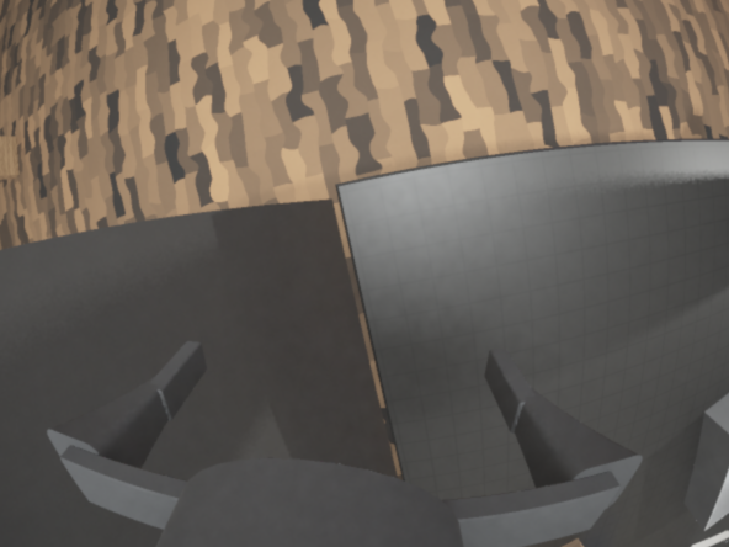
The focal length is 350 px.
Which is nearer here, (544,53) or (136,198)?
(544,53)

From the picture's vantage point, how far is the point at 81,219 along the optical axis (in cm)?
91.3

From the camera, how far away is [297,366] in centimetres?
40.4

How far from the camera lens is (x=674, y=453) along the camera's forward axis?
8.44 inches

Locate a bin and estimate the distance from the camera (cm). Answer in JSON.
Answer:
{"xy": [716, 446], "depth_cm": 18.0}

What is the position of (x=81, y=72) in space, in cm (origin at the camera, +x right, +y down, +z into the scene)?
(-100.0, -71.3, 79.5)

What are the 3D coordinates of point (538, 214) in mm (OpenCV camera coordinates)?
(102, -35, 185)

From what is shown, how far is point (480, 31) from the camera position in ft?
2.287

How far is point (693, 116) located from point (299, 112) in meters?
1.194

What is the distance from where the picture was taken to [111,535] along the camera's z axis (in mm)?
100

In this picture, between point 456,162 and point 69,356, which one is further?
point 456,162

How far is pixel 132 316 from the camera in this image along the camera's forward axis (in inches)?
6.49

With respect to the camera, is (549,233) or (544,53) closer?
(549,233)

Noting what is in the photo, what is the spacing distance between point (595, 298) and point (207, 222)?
0.295 m

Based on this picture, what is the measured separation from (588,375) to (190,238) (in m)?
0.306

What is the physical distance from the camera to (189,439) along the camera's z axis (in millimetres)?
185

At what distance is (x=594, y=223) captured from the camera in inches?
7.16

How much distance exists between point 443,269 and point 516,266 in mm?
44
